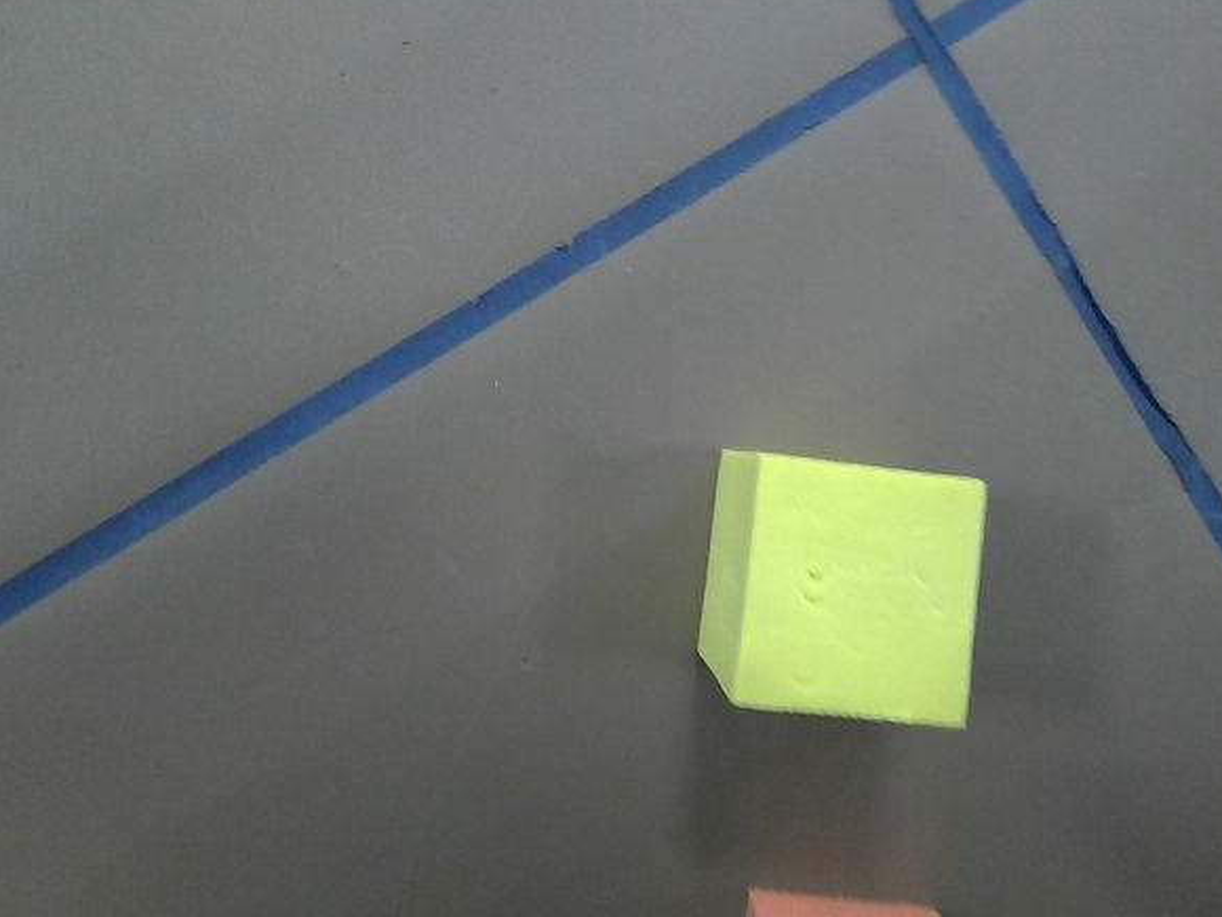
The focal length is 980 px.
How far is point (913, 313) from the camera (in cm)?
30.9
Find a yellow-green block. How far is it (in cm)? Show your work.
Pixel: (841, 589)
Opposite edges: (829, 715), (854, 465)
Size in pixels = sqrt((854 - 829)**2 + (715 - 465)**2) = 251 px
Real size ~ 6.0 cm
Depth = focal length * real size / size in pixels = 980 * 6.0 / 251 = 23.4 cm
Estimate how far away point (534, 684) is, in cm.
29.4
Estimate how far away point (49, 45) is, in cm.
28.2
